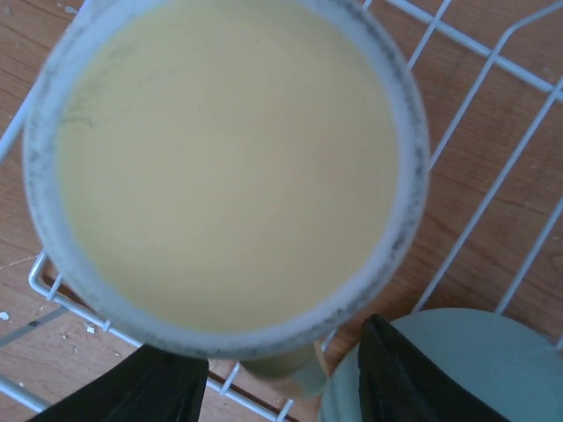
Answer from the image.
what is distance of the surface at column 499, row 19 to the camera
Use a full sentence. The camera is separated from the surface at column 499, row 19 by 6.5 inches.
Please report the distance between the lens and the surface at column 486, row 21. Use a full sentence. The camera sees the surface at column 486, row 21 at a depth of 6.5 inches.
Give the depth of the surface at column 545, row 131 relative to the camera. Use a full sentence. The surface at column 545, row 131 lies at roughly 6.5 inches from the camera.
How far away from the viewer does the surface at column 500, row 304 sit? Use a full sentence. In this image, the depth of the surface at column 500, row 304 is roughly 6.4 inches.
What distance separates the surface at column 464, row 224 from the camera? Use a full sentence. The surface at column 464, row 224 has a depth from the camera of 6.4 inches.
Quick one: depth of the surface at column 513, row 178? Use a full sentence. Seen from the camera, the surface at column 513, row 178 lies at a depth of 6.4 inches.
